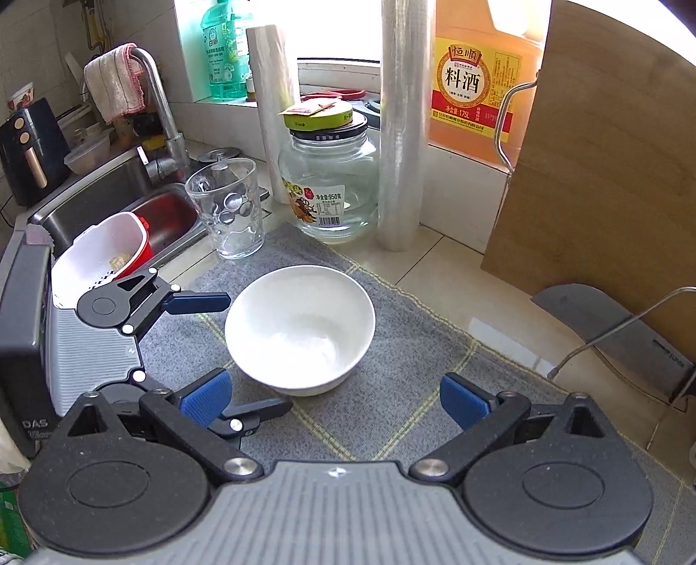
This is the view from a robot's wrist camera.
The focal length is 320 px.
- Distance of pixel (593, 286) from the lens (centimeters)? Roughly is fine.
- Relative to the camera, pixel (593, 286) sits at a depth of 20 centimeters.
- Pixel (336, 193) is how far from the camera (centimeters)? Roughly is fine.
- From the look of it, pixel (336, 193) is 32 centimeters from the camera.
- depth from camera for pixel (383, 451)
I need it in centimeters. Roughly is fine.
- The picture puts pixel (383, 451) at a depth of 22 centimeters.
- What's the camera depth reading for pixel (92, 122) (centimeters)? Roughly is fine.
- Pixel (92, 122) has a depth from the camera of 85 centimeters.
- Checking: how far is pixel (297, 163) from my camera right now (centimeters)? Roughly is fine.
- Pixel (297, 163) is at a depth of 31 centimeters.
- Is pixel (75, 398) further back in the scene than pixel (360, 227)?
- No
